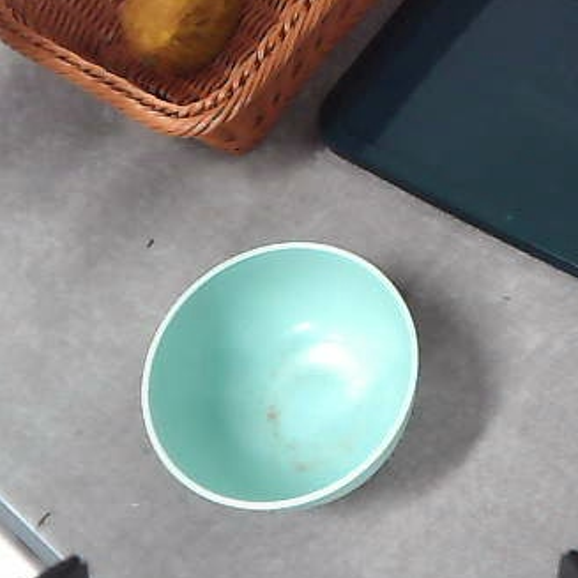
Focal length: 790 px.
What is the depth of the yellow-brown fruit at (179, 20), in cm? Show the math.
Actual span ≈ 6.4 cm
Edges: (121, 20), (237, 20)
Apparent span = 237 − 121 = 116 px
Depth = focal length × actual span ÷ apparent span = 790 × 6.4 ÷ 116 = 43.6 cm
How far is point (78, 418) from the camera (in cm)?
41.2
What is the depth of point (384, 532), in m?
0.349
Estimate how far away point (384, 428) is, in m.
0.350
